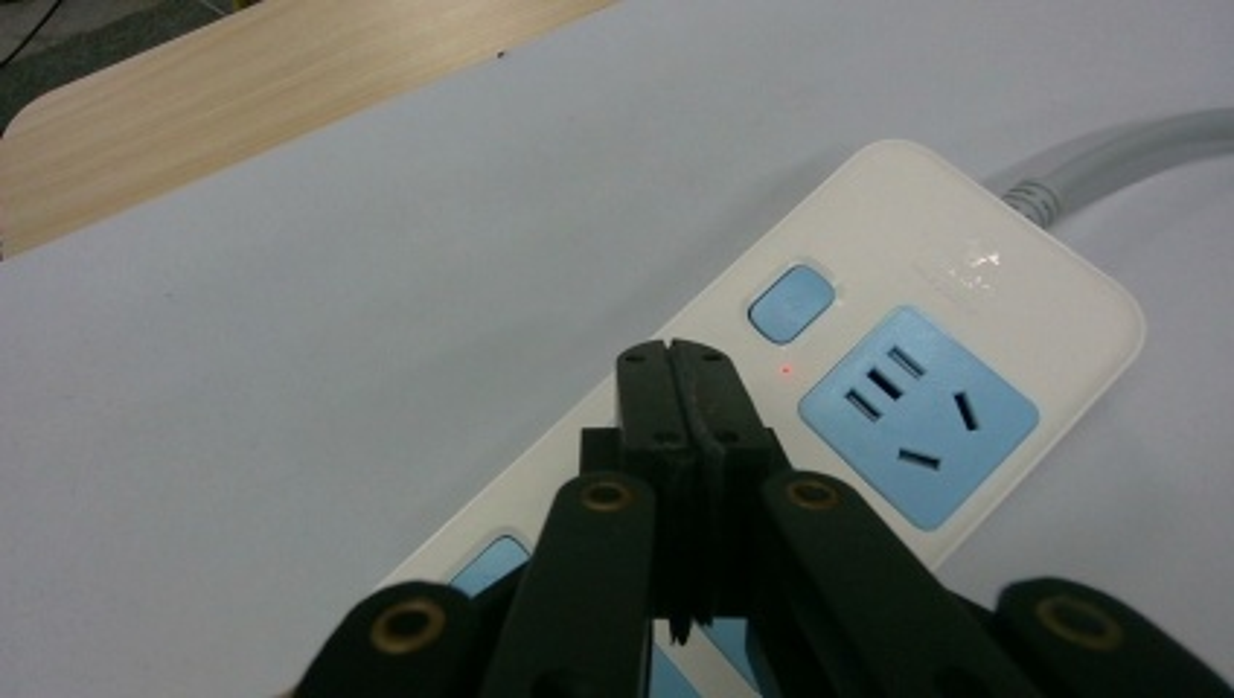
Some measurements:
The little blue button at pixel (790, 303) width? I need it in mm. 12 mm
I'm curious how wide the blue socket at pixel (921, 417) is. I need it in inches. 1.3 in
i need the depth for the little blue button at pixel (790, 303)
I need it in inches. 5.3 in
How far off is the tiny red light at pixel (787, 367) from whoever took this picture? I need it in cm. 13.0 cm
